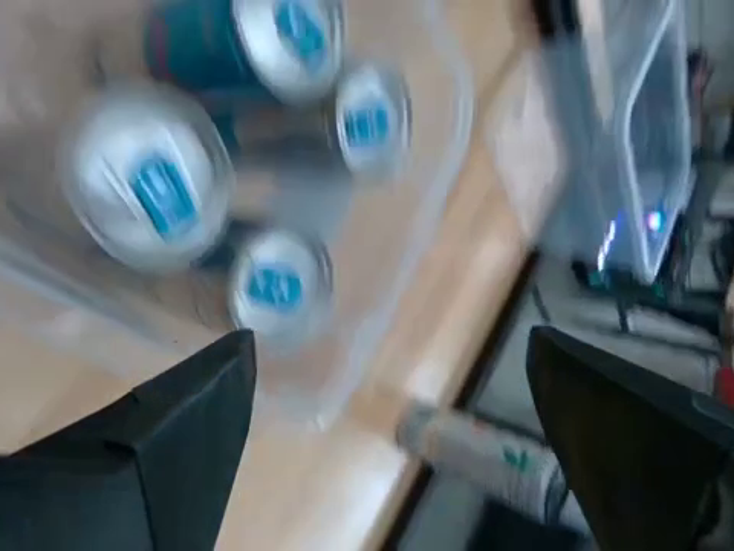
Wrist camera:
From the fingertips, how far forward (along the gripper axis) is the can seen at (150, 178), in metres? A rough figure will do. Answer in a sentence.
For the fingertips to be even with the can seen at (150, 178), the arm must advance 0.05 m.
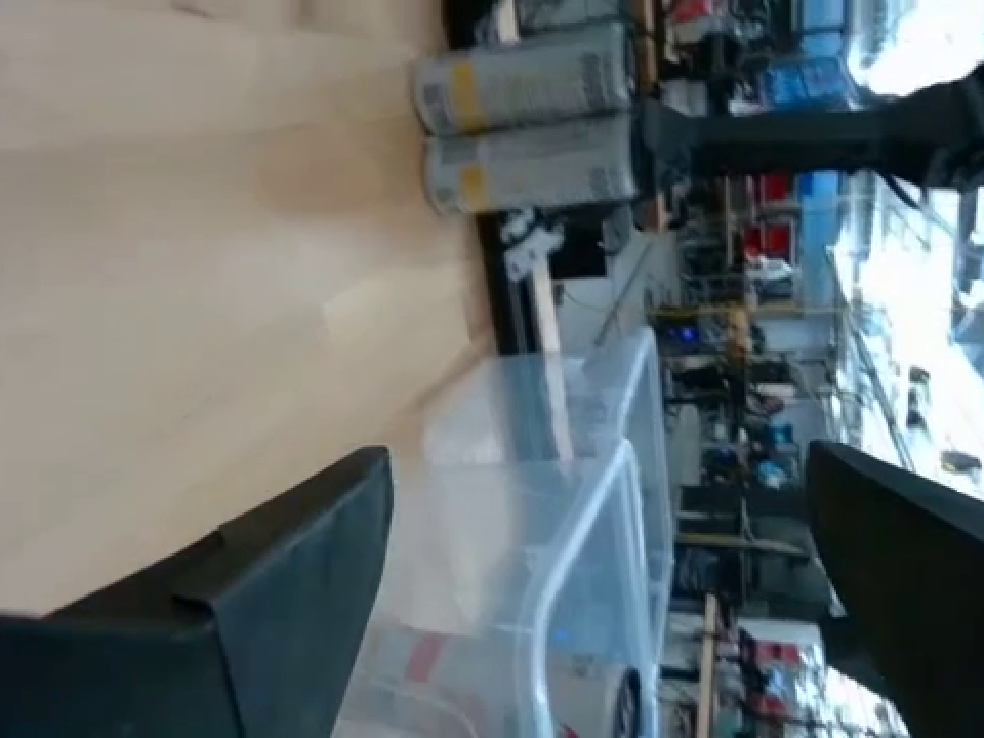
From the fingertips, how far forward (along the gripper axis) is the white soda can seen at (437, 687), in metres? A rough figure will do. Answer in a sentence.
For the fingertips to be even with the white soda can seen at (437, 687), the arm must advance 0.13 m.
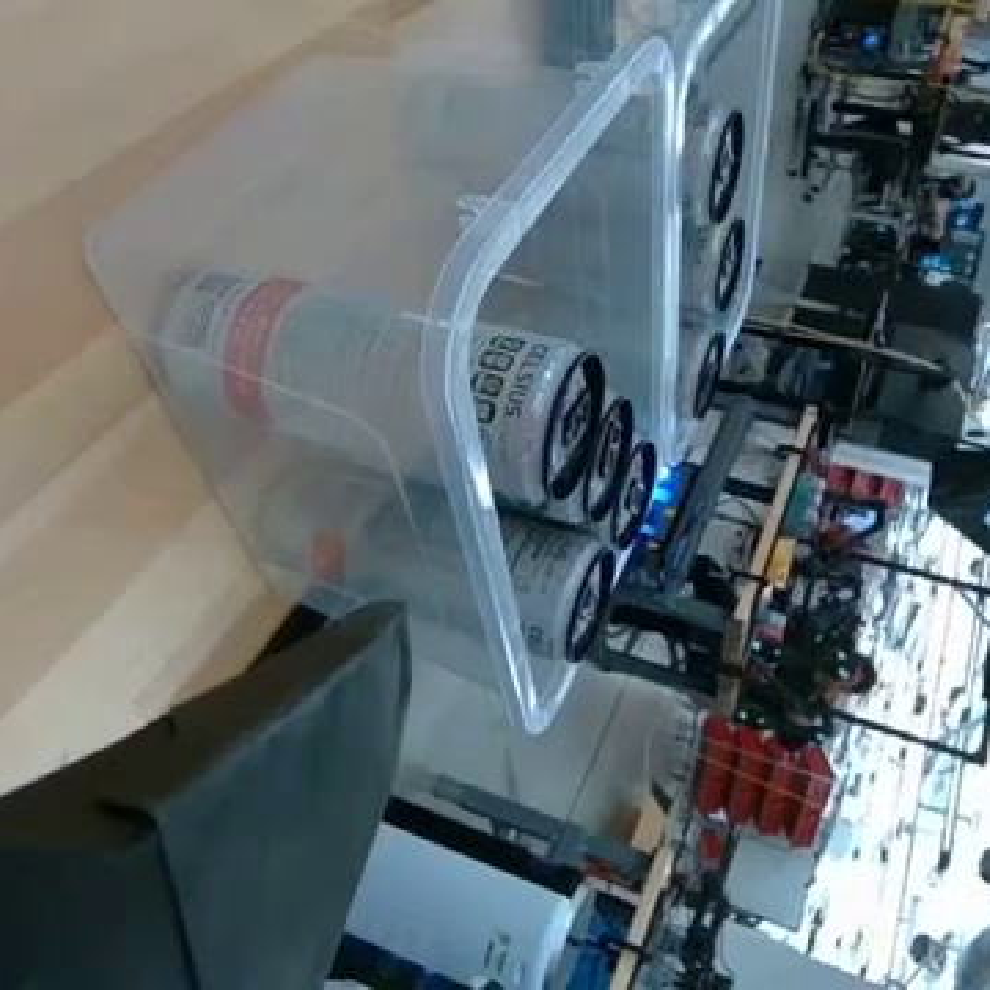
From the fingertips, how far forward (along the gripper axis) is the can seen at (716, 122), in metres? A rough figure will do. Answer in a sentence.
For the fingertips to be even with the can seen at (716, 122), the arm must advance 0.33 m.
